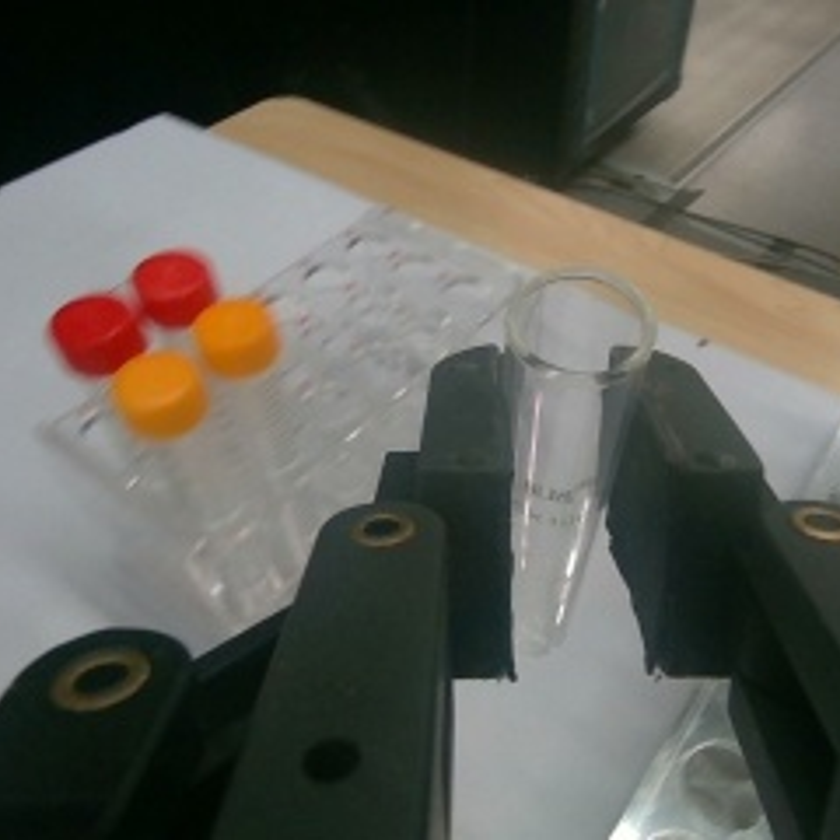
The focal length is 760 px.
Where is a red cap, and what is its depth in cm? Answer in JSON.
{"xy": [92, 323], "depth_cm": 18.4}
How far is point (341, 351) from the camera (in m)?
0.264
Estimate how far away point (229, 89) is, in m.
1.287
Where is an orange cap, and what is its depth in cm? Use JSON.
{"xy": [162, 400], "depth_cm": 17.7}
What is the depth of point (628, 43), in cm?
162.5
